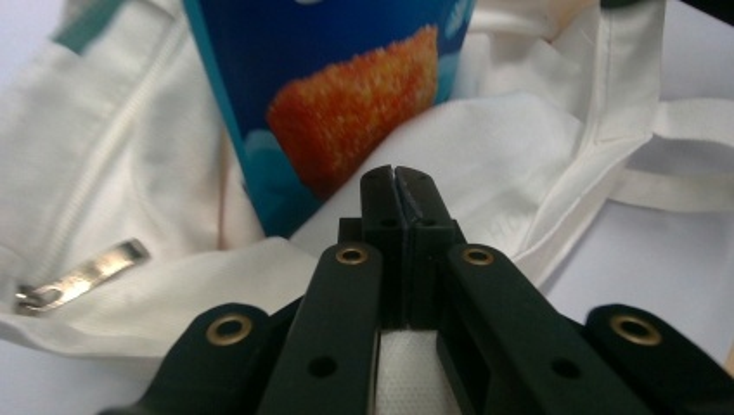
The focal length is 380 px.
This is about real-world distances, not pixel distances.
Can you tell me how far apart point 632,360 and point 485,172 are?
0.356ft

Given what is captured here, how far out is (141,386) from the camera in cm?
15.5

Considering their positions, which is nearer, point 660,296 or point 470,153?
point 470,153

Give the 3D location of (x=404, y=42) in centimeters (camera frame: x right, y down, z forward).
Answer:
(1.2, -5.5, 12.5)

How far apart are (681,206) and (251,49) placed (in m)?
0.245

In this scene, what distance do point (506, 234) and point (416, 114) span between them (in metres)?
0.062

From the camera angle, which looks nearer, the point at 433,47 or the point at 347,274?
the point at 347,274

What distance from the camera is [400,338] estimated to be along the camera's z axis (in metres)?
0.087

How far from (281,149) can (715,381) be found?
0.122m

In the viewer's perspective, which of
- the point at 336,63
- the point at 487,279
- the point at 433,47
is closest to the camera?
the point at 487,279

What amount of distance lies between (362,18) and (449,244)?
0.229 ft

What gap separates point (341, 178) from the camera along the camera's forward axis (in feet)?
0.539

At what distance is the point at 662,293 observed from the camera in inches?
8.03

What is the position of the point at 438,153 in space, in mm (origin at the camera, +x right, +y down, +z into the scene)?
(27, -21, 143)

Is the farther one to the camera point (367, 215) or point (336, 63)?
point (336, 63)

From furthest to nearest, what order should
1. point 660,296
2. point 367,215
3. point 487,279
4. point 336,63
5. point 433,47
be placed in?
point 660,296, point 433,47, point 336,63, point 367,215, point 487,279

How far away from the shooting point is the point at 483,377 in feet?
0.218

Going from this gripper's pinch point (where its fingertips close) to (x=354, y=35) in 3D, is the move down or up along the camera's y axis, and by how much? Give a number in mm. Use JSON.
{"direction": "up", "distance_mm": 53}

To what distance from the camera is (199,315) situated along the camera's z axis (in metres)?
0.064

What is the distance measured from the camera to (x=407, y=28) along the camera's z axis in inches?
4.77

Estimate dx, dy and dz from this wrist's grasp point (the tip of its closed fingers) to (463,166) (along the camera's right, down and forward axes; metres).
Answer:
(0.028, -0.018, 0.037)

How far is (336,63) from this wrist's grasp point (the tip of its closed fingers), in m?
0.050

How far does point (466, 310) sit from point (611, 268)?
0.185 m

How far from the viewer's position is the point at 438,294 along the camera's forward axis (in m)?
0.084

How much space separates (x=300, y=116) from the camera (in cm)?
12.4

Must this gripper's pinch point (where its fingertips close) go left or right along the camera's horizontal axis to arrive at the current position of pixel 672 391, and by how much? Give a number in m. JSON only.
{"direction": "right", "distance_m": 0.030}

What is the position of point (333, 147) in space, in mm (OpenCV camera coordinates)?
(-13, -23, 144)
